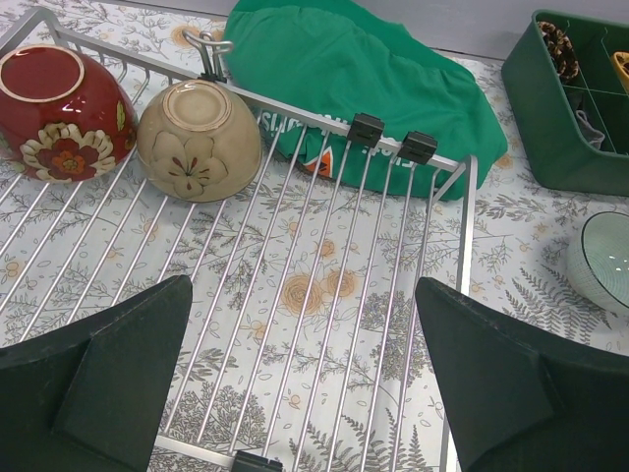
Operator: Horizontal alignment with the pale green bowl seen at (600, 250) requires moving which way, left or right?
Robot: right
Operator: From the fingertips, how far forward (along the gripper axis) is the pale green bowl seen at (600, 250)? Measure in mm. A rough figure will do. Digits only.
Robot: 183
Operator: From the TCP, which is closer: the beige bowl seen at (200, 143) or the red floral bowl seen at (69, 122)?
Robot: beige bowl
